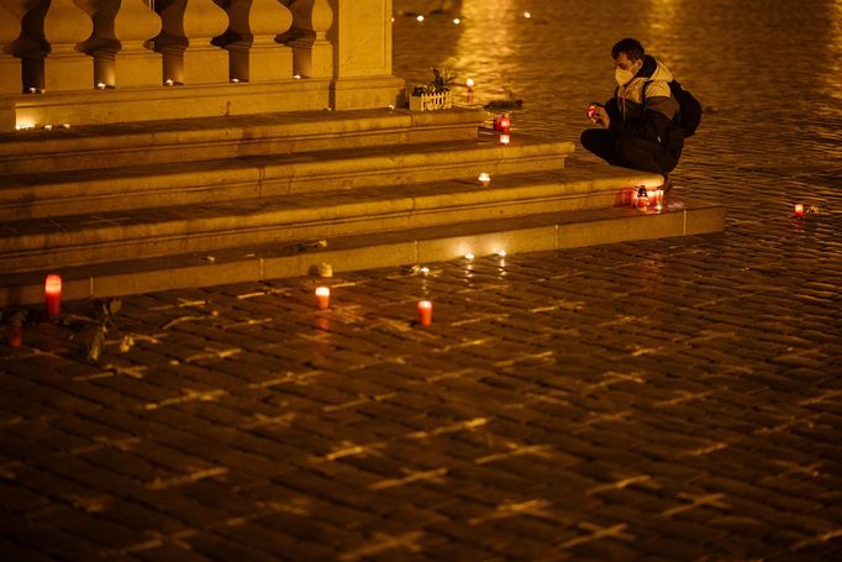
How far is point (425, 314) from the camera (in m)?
14.186
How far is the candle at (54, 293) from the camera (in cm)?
1378.8
